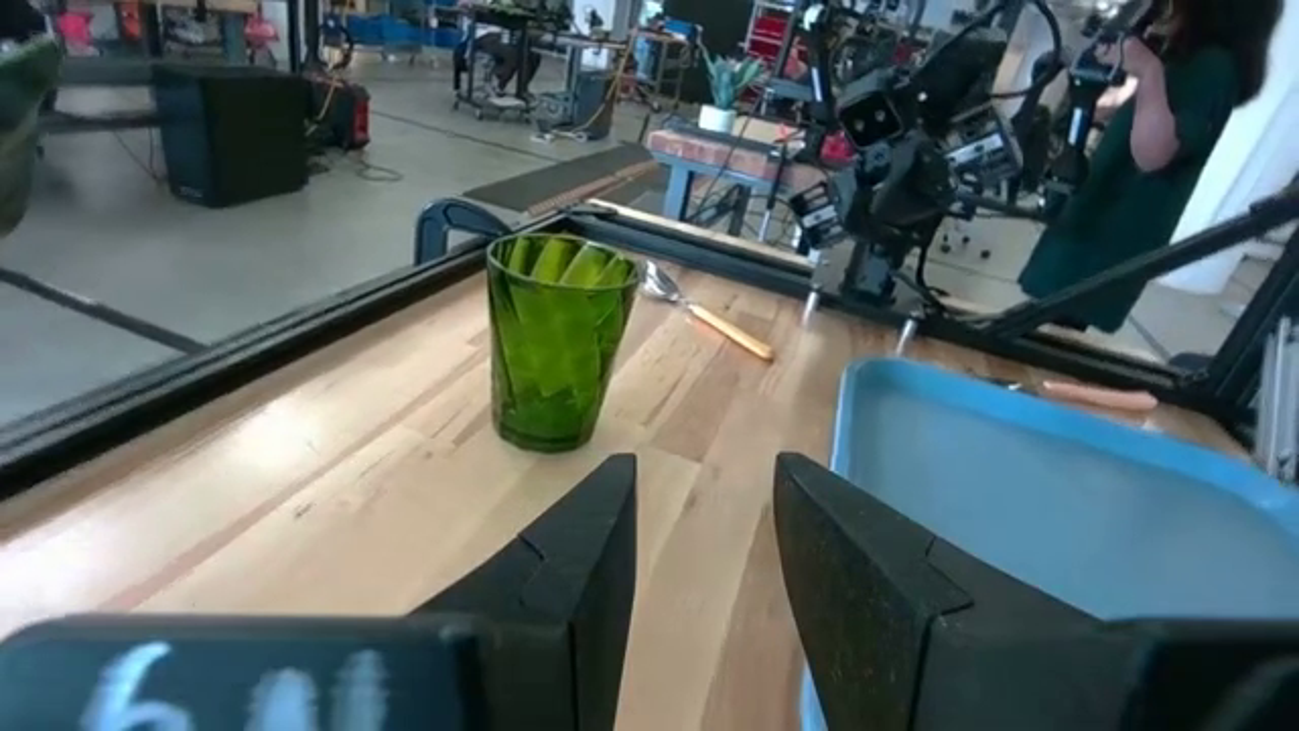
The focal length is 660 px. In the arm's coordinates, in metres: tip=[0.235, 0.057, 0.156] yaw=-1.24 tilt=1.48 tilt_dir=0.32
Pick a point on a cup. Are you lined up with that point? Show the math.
Cup: pixel (534, 283)
Where the gripper would land, going straight down: below the image
Gap right in the image ≈ -0.065 m
Gap up in the image ≈ 0.244 m
Image right, in the arm's axes = (cos(yaw), sin(yaw)) = (cos(-1.24), sin(-1.24)) = (0.325, -0.946)
Image up, in the arm's axes = (-sin(yaw), cos(yaw)) = (0.946, 0.325)
Move = gap right × image right + gap up × image up = -0.065 × (0.325, -0.946) + 0.244 × (0.946, 0.325) = (0.210, 0.141) m
Goal = tip + move = (0.235, 0.057) + (0.210, 0.141) = (0.445, 0.198) m
Distance to move = √(0.210² + 0.141²) = 0.253 m
Lined up (within 0.02 m)? 0.253 ≥ 0.02, so no
